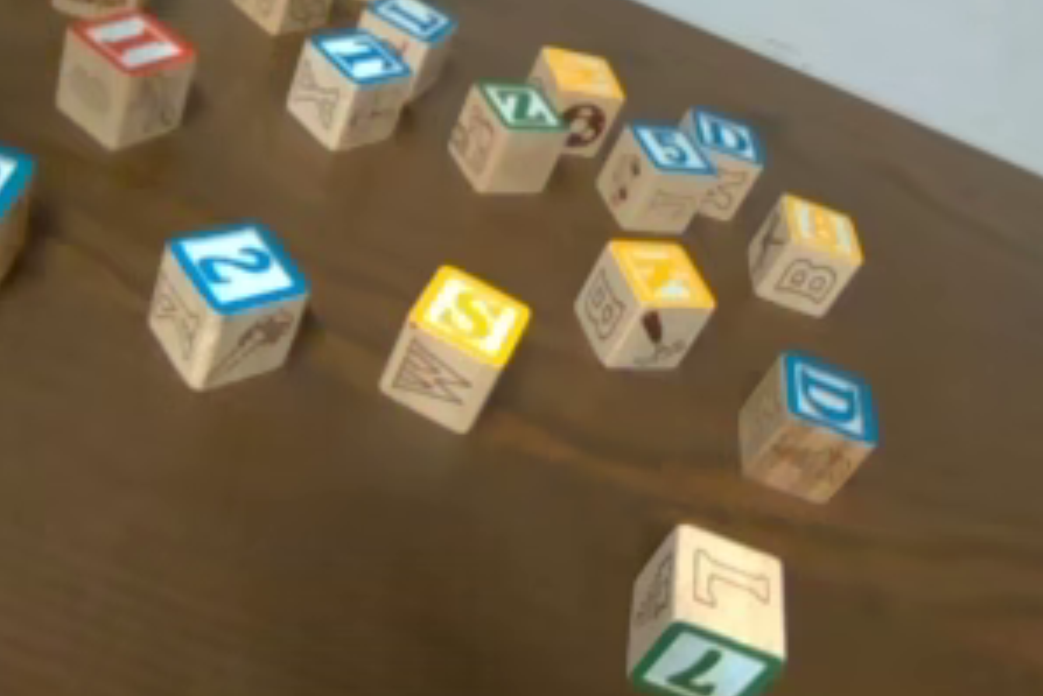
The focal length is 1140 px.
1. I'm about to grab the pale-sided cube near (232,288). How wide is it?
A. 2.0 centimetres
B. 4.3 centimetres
B. 4.3 centimetres
